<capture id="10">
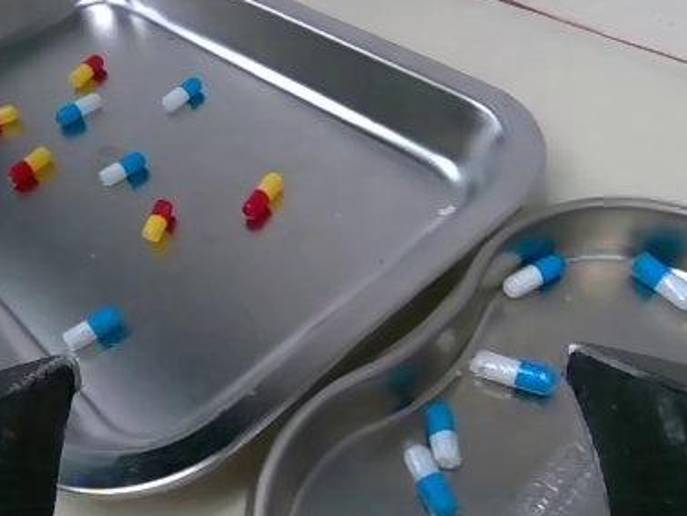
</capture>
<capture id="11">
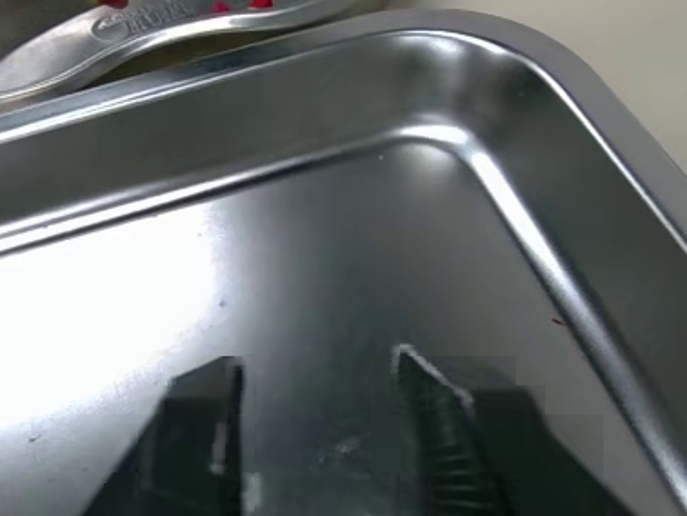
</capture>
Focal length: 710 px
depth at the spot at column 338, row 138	20.7 cm
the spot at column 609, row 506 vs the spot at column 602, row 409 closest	The spot at column 609, row 506
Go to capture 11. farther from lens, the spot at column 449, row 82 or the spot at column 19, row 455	The spot at column 449, row 82
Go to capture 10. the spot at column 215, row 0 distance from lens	35.1 cm
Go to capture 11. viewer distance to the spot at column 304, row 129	20.4 cm
